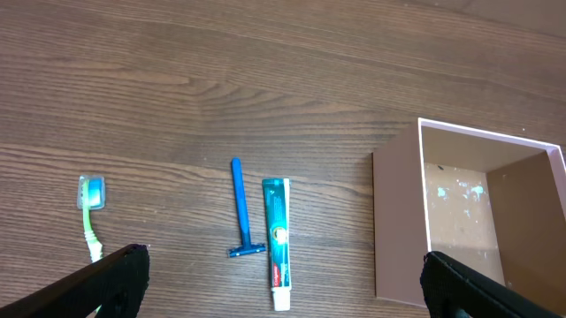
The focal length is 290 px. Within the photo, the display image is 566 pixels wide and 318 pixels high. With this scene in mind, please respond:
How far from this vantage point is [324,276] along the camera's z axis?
0.33 meters

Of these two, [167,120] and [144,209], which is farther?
[167,120]

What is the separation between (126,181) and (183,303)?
146mm

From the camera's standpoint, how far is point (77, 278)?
0.07m

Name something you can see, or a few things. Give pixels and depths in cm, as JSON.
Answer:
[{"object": "green-handled toothbrush", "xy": [91, 238], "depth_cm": 28.9}, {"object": "blue plastic razor", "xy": [237, 199], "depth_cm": 32.8}]

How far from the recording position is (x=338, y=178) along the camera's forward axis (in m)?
0.38

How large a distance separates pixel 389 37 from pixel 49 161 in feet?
1.69

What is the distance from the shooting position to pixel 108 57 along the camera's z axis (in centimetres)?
36.9

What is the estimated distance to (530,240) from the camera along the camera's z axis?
1.139 ft

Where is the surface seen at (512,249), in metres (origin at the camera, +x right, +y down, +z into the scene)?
(0.295, 0.116, 0.367)

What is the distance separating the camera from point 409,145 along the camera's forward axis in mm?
308

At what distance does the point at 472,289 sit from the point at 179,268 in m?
0.29

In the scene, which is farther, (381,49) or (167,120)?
(381,49)

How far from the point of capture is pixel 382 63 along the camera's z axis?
1.514 ft

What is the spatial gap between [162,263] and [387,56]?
442mm

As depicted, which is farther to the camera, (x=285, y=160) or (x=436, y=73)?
(x=436, y=73)

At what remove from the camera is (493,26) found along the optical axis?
0.55m

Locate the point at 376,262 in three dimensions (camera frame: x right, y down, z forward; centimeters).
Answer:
(11.0, 12.3, 34.2)
